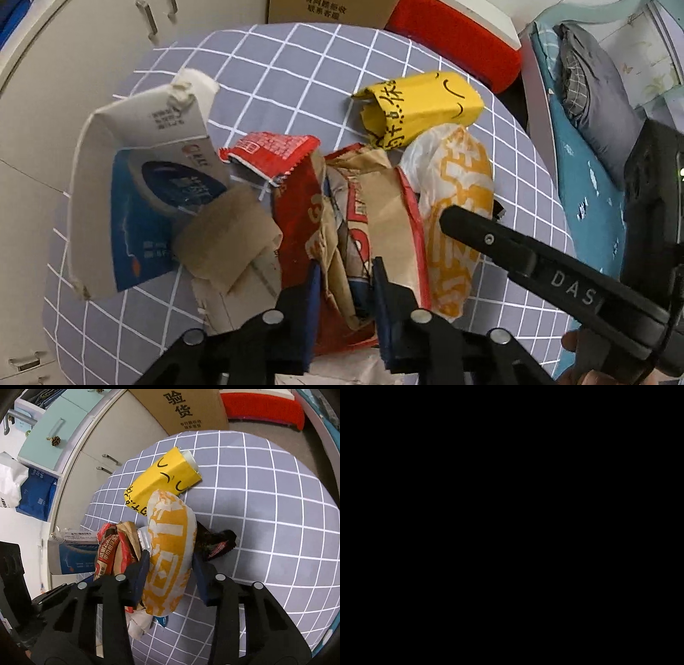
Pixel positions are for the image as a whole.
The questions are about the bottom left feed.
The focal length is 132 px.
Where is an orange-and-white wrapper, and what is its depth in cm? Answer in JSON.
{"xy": [170, 558], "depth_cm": 10.1}
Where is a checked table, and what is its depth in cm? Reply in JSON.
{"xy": [266, 515], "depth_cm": 11.6}
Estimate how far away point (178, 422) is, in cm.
72.3
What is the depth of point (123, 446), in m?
0.600
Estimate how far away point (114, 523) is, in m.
0.232
